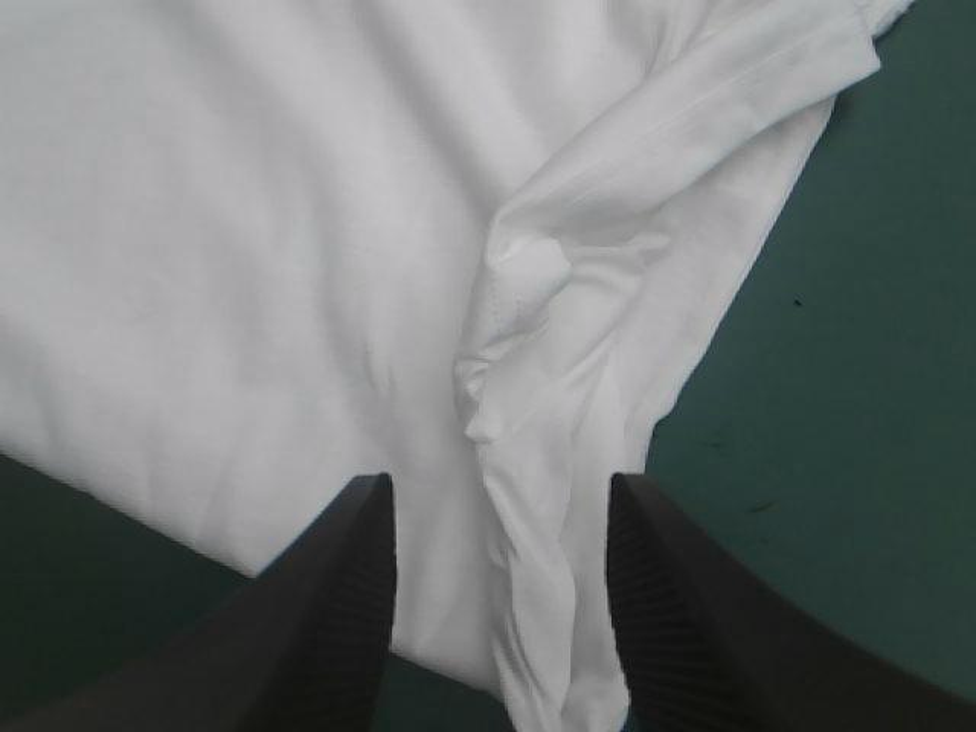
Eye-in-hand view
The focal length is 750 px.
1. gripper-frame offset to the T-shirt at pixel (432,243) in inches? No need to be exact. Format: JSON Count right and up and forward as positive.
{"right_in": -1, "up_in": 0, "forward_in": 7}
